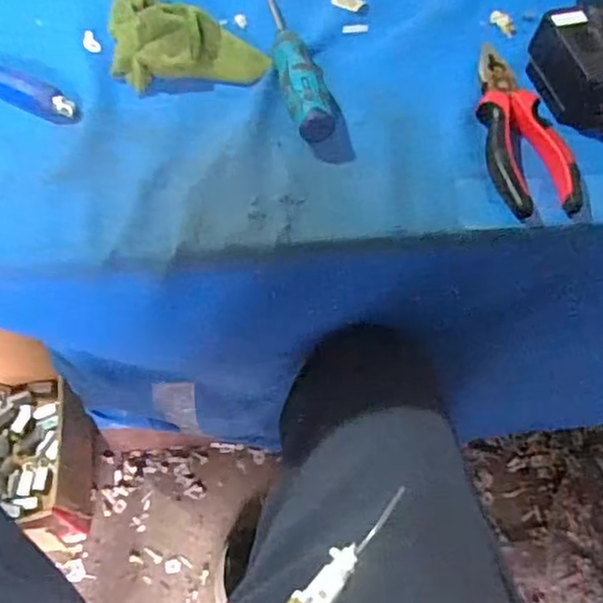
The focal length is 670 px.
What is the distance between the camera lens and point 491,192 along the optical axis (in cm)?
46.5

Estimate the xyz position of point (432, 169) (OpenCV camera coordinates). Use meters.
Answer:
(0.092, -0.093, 0.473)

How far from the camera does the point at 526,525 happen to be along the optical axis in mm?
974

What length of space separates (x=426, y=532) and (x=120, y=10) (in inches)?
17.81

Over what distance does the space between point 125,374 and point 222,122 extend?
1.050ft

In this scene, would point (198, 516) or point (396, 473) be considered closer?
point (396, 473)

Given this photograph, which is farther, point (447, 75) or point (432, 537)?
point (447, 75)

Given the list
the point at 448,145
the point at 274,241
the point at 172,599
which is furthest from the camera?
the point at 172,599

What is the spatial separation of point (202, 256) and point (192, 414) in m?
0.31

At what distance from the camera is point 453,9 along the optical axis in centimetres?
56.1

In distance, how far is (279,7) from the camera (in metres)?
0.54

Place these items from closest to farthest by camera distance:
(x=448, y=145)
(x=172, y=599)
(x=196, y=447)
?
(x=448, y=145), (x=172, y=599), (x=196, y=447)

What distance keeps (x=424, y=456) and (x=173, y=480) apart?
578mm

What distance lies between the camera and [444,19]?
0.55 meters

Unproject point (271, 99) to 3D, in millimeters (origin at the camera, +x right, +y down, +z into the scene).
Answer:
(-22, -147, 489)

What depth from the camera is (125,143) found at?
467 mm

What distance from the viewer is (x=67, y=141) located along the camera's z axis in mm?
464

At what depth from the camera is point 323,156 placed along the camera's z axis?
471 mm

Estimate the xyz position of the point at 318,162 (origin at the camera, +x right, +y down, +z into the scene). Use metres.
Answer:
(0.012, -0.097, 0.467)

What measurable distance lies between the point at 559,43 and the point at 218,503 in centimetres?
74.6

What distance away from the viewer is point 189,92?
0.49 m

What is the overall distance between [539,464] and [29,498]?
2.446 ft
